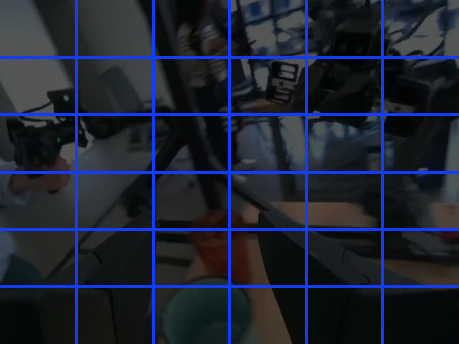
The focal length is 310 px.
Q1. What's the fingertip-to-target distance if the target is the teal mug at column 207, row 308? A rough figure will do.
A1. 0.35m

